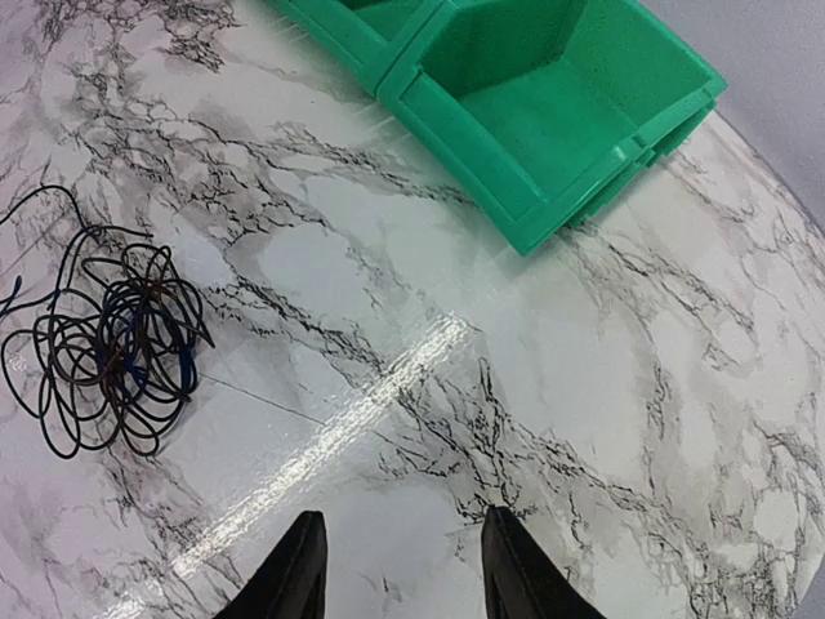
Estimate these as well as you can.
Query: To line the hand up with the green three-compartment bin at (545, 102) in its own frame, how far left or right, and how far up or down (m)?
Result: 0.098 m right, 0.094 m up
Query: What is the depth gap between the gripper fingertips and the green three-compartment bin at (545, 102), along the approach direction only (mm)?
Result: approx. 242 mm
